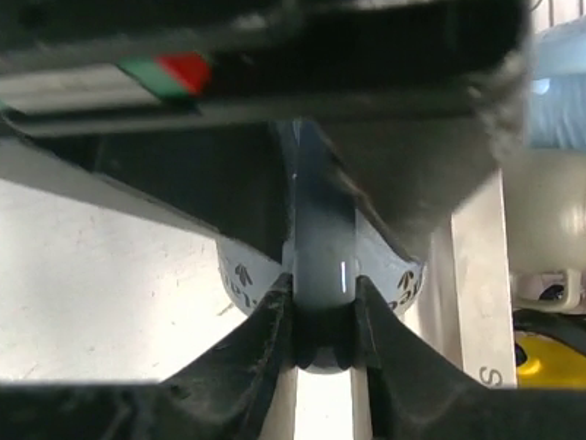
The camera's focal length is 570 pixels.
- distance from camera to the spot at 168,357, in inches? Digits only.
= 9.1
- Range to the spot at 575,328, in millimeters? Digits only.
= 257
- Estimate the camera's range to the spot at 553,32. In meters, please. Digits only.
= 0.299
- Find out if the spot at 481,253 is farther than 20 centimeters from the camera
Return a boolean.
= true
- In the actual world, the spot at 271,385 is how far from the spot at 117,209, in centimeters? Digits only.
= 4.6
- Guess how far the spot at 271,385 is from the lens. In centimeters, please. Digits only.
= 7.9
